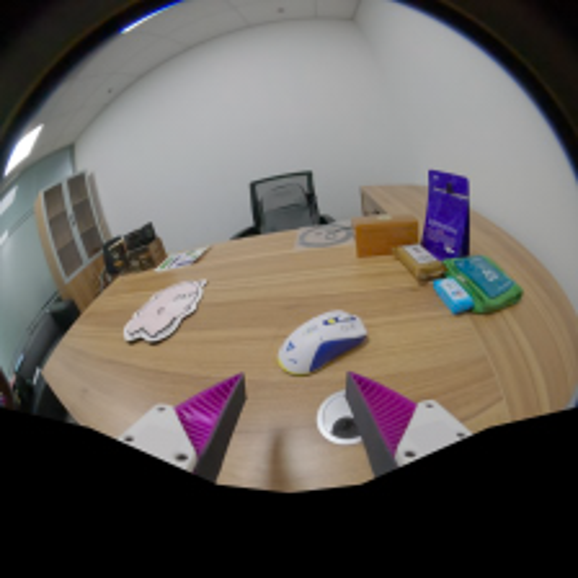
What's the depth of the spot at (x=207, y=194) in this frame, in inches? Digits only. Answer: 69.2
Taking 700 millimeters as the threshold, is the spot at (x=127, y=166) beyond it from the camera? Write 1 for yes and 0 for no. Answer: 1
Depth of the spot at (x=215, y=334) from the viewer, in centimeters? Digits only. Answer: 36.3
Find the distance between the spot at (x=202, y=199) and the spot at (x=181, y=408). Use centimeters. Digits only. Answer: 201.9
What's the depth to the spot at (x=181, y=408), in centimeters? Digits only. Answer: 9.5
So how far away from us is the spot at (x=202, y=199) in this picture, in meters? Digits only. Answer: 1.785
